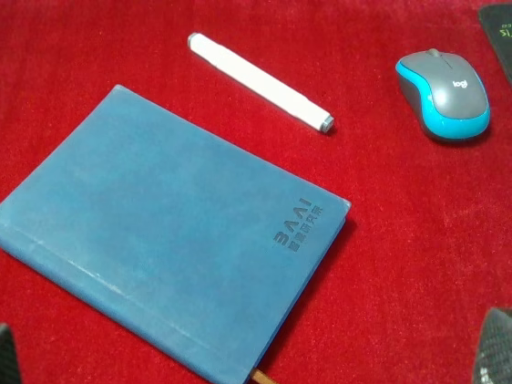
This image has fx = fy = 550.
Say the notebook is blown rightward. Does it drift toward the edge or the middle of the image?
the middle
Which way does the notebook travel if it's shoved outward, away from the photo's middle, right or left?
left
